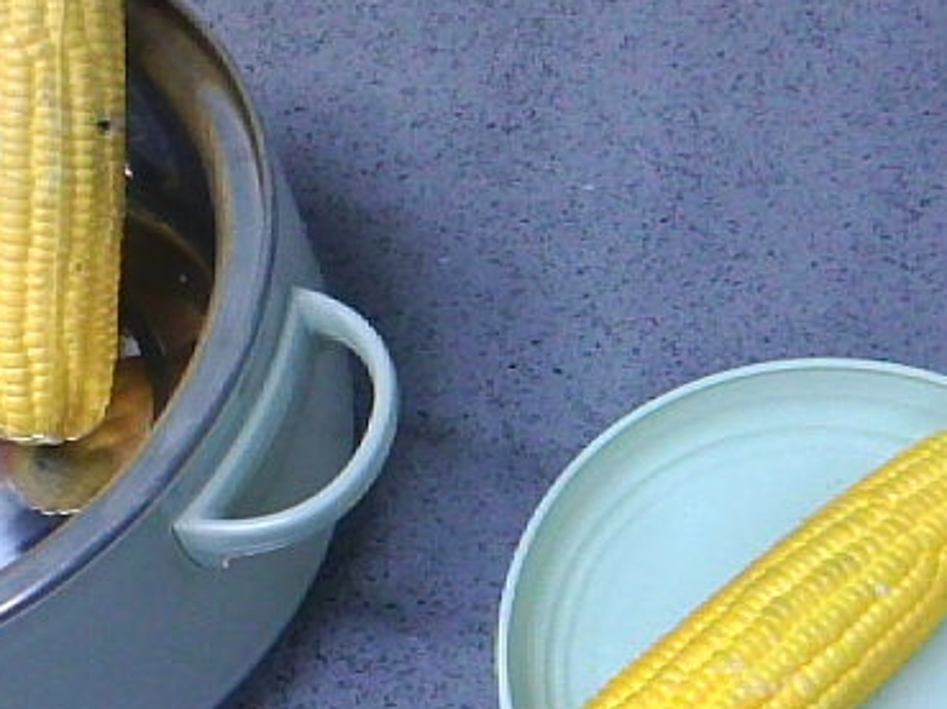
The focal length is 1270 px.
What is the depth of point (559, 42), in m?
0.515
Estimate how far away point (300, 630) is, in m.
0.417
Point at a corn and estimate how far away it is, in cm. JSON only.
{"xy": [822, 618], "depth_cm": 34.0}
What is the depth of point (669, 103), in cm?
49.5
